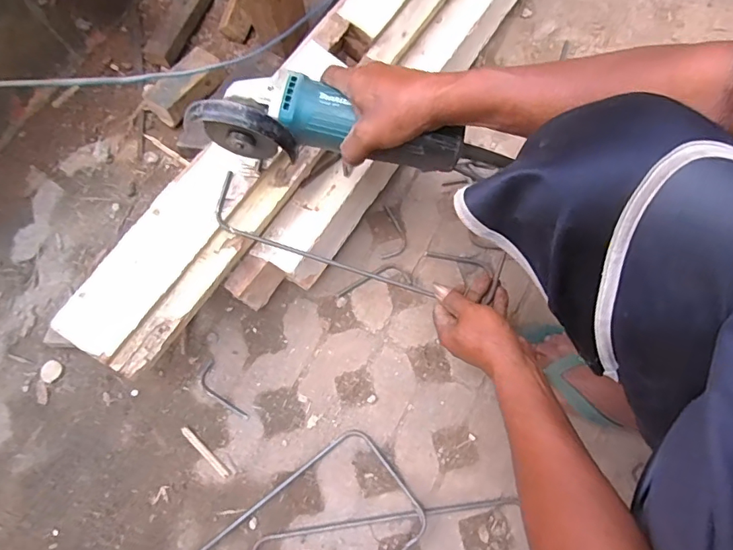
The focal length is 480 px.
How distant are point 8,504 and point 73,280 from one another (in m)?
0.306

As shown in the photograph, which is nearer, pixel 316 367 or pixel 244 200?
pixel 244 200

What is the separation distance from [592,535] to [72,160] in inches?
33.40

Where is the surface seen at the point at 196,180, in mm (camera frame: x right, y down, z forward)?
(-205, -114, 574)

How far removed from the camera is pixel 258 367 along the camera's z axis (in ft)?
2.187

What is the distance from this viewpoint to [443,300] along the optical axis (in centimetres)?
56.2

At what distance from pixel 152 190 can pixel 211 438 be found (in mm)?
387

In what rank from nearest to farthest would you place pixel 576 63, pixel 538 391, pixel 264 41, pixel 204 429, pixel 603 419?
pixel 576 63 → pixel 538 391 → pixel 603 419 → pixel 204 429 → pixel 264 41

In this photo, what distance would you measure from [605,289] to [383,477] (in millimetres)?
422

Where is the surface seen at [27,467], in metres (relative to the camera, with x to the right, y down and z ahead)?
(-0.453, 0.258, 0.637)

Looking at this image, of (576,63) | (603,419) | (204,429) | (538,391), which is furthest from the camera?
(204,429)

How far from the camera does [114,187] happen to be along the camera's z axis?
744 millimetres

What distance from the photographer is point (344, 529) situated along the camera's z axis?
1.968 ft

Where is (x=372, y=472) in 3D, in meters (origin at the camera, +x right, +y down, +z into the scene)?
(0.008, 0.256, 0.619)

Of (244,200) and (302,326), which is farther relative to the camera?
(302,326)

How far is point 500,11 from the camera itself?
2.342 feet

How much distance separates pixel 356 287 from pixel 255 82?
0.315 meters

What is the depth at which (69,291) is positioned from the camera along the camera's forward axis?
701 millimetres

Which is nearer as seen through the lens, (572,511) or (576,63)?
(572,511)

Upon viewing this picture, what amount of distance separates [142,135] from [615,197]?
73.0 centimetres

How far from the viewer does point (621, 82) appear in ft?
1.204

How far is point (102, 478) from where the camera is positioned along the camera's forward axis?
0.633m

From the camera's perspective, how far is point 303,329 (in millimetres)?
676
